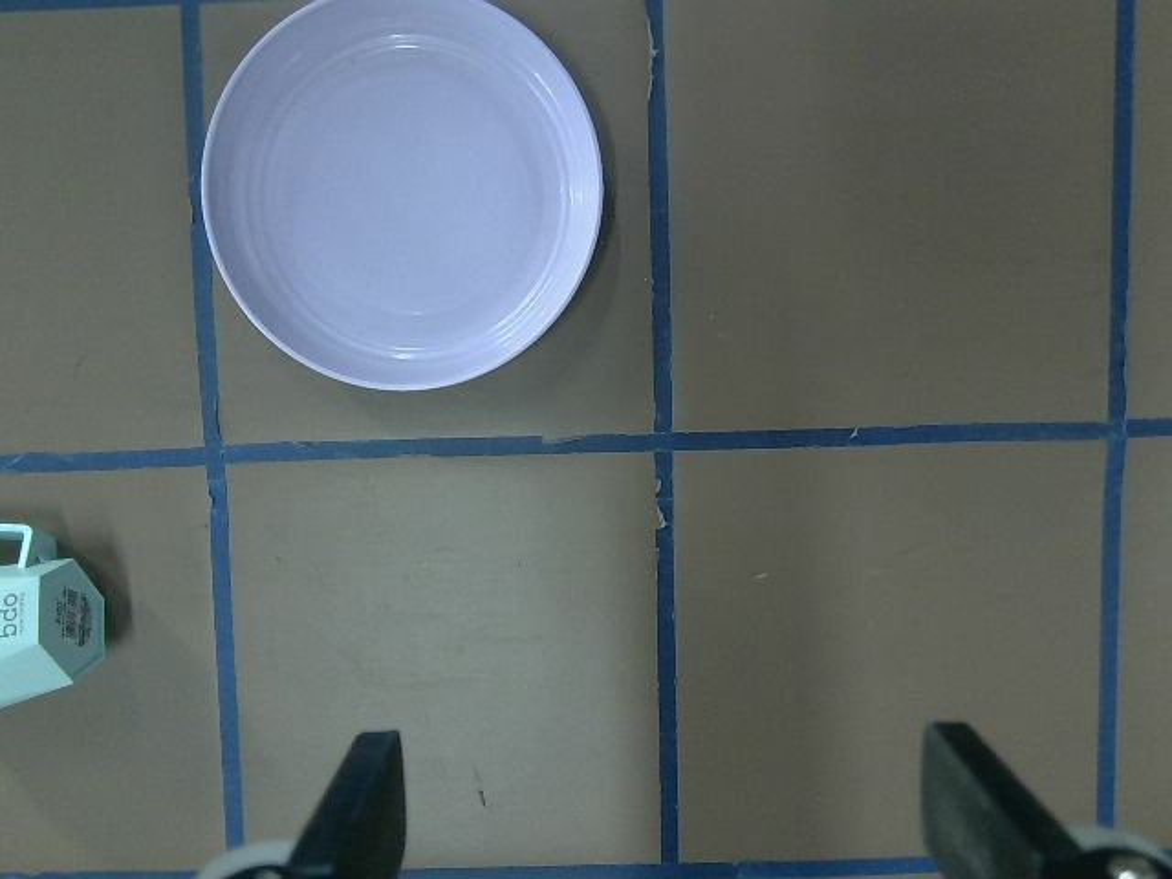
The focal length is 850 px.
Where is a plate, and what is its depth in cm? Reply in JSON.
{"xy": [403, 189], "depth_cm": 44.8}
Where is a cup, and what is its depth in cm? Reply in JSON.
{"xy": [41, 632], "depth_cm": 41.0}
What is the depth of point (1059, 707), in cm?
46.5
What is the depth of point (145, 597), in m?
0.468
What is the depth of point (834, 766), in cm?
46.9
